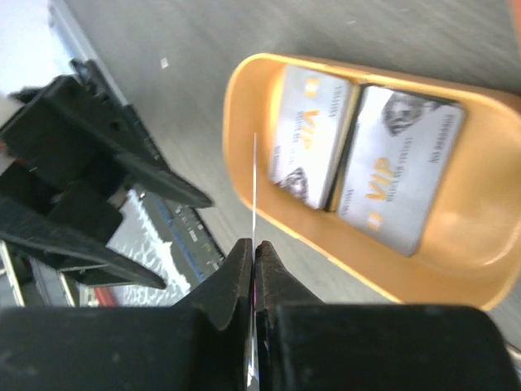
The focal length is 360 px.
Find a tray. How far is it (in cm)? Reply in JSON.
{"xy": [489, 217], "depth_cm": 17.3}
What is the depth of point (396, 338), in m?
0.032
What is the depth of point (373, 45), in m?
0.199
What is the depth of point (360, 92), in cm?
20.3
